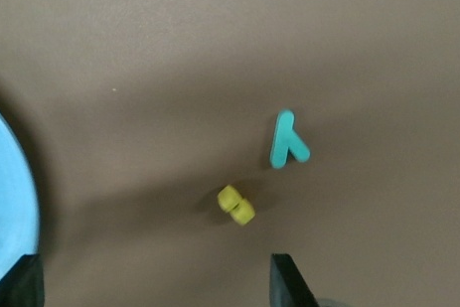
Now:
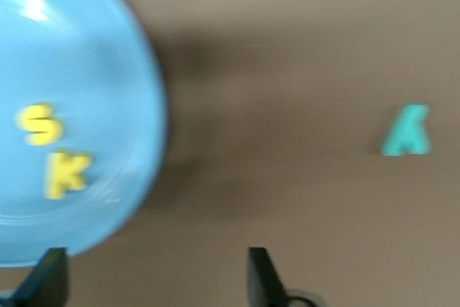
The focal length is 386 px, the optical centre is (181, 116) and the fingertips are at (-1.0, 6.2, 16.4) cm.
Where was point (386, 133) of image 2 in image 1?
[273, 145]
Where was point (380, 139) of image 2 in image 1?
[270, 152]
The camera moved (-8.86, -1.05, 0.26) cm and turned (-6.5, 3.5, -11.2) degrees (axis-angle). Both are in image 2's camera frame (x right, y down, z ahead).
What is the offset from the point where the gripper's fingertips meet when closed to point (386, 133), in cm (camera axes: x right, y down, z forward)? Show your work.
Match in image 1: (273, 145)
Lens distortion: small
With the camera's turn undone = (273, 145) rotated by (6.5, -3.5, 11.2) degrees = (245, 116)
Parallax in x = 245 - 386 = -141 px
Pixels from centre = 245 - 181 = 64 px
Depth = (focal length * move right - pixels from centre * move ahead) / parallax = (386 * (-8.86) - 64 * 0.26) / (-141) = (-3419.96 - 16.64) / (-141) = -3436.6 / (-141) = 24.4 cm
Right of the camera = (x - centre x) * depth / focal length = (386 - 181) * 24.4 / 386 = 13.0 cm
Down from the camera = (y - centre y) * depth / focal length = (133 - 116) * 24.4 / 386 = 1.1 cm
Offset = (right, down, depth) - fingertips = (13.0, 1.1, 24.4) - (-1.0, 6.2, 16.4) = (14.0, -5.1, 8.0) cm
Between the fingers? no
